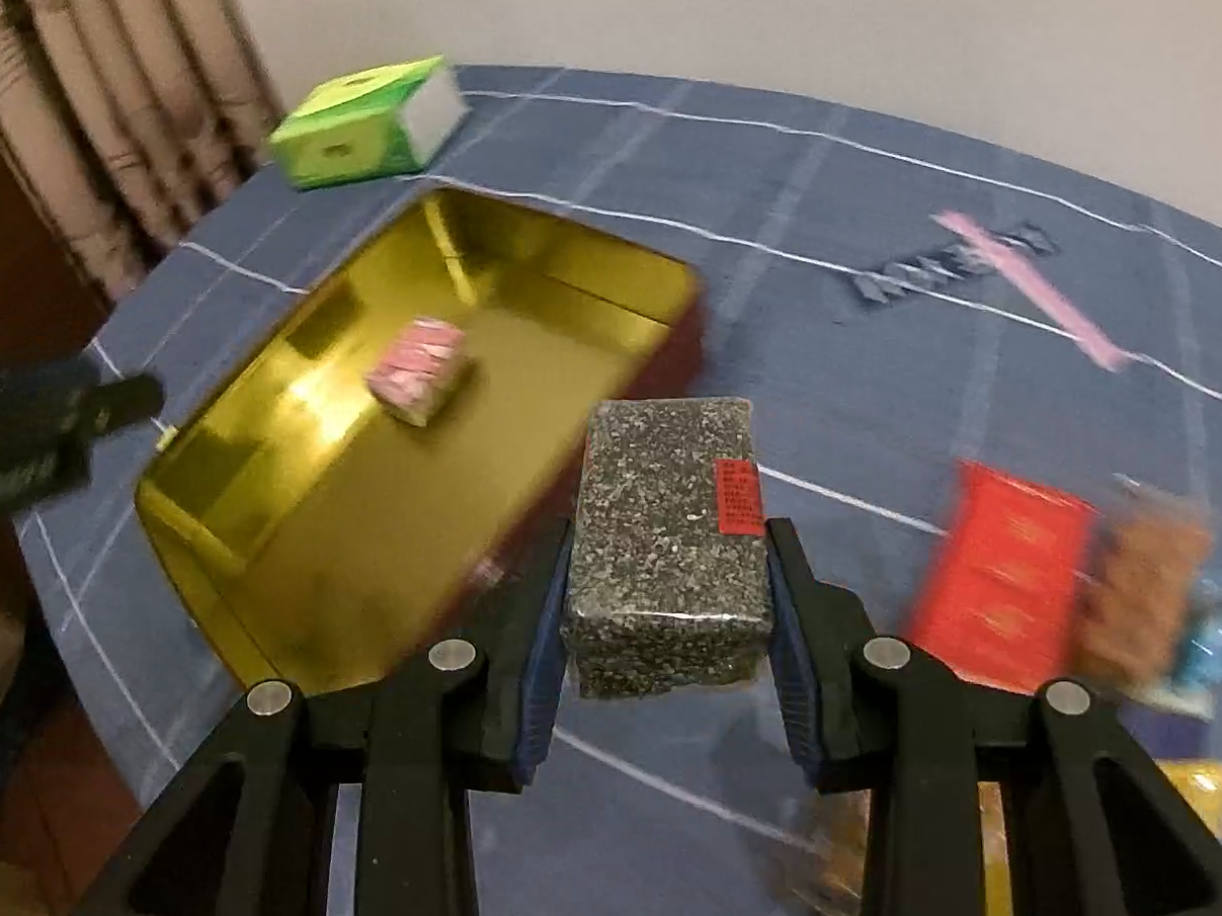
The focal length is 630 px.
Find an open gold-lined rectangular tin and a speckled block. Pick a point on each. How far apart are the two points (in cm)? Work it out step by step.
Open gold-lined rectangular tin: at (567, 264), depth ≈ 30.6 cm
Speckled block: at (664, 548), depth ≈ 10.4 cm
Offset in the image plane ≈ 9.8 cm
Depth offset = 30.6 - 10.4 = 20.2 cm
Distance = sqrt(offset in the image plane^2 + depth offset^2) = sqrt(9.8^2 + 20.2^2) = 22.5 cm
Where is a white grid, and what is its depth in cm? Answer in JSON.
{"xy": [630, 822], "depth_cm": 16.8}
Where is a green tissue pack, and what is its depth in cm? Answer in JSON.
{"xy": [344, 133], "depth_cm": 39.5}
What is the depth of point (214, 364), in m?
0.323
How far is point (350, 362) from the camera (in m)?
0.305
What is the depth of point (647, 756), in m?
0.182
